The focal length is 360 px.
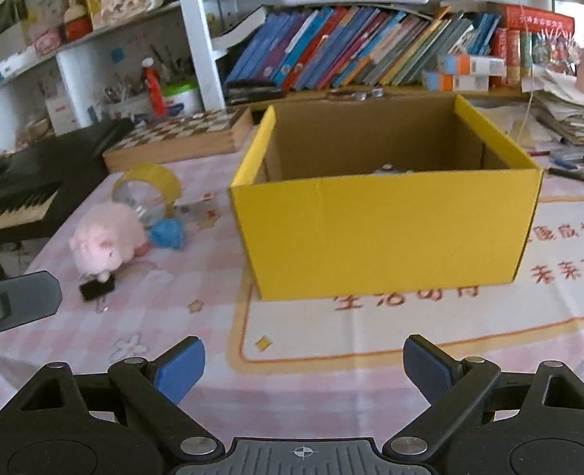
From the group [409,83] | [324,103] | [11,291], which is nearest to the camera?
[11,291]

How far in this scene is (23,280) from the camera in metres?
0.112

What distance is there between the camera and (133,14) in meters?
0.590

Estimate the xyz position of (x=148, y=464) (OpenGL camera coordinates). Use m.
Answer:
(-0.025, -0.038, -0.048)

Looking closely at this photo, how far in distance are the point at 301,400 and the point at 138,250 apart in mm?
268

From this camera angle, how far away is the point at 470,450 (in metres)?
0.049

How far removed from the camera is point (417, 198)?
0.251m

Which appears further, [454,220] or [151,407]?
[454,220]

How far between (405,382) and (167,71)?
0.926 meters

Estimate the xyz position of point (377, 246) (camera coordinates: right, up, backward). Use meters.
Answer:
(0.068, -0.007, -0.280)

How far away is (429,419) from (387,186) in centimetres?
20.3

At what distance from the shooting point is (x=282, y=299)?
12.65 inches

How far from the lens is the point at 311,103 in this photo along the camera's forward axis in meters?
0.419

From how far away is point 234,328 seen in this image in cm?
30.4

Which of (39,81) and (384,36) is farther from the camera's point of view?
(39,81)

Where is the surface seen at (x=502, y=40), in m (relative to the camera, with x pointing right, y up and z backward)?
(0.472, 0.457, -0.625)

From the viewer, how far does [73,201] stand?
575 mm

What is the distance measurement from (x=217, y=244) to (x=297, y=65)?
520 mm

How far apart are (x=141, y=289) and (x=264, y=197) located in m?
0.198

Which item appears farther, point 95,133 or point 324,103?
point 95,133

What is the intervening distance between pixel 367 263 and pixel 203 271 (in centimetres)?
17.8

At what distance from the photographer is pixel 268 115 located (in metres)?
0.396

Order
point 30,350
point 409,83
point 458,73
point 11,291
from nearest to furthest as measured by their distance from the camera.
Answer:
point 11,291 < point 30,350 < point 458,73 < point 409,83
